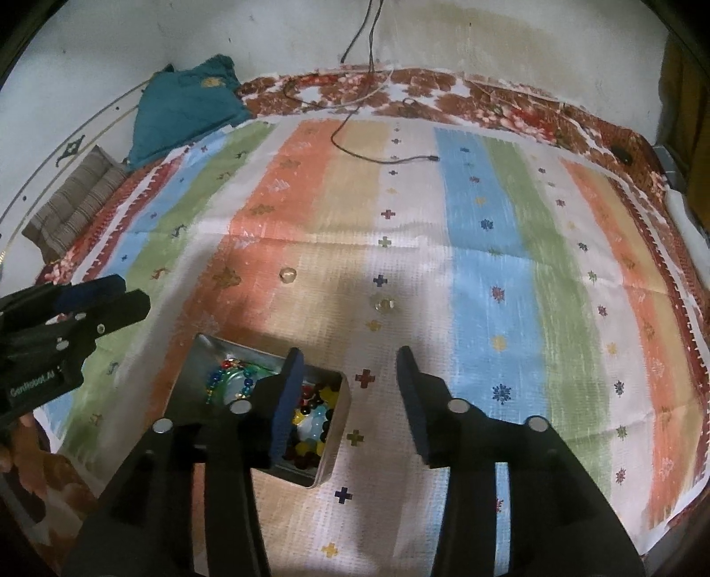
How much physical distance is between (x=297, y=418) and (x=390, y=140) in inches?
20.33

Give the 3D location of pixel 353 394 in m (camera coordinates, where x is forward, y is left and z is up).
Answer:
(0.245, 0.001, -0.098)

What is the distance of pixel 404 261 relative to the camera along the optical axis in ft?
1.060

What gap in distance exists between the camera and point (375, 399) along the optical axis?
0.240 meters

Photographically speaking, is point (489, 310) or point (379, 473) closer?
point (379, 473)

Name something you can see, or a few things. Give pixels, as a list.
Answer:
- clear ring (287, 274)
- striped cushion (76, 209)
- metal tin (331, 462)
- gold ring (384, 304)

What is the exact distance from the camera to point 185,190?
459 millimetres

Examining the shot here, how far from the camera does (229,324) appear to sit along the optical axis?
11.35 inches

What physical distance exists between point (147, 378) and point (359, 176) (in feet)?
1.424

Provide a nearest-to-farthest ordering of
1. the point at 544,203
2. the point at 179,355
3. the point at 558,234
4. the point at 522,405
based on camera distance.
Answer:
the point at 522,405 < the point at 179,355 < the point at 558,234 < the point at 544,203

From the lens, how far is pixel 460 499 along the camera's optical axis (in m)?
0.044

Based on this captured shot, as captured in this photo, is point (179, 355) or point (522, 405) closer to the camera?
point (522, 405)

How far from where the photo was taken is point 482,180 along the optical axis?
415mm

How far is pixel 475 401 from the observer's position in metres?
0.229

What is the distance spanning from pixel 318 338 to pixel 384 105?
2.149 feet

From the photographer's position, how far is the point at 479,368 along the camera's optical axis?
0.813ft

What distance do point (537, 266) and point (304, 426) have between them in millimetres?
344

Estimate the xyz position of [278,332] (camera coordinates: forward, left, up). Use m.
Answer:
(0.285, 0.082, -0.045)
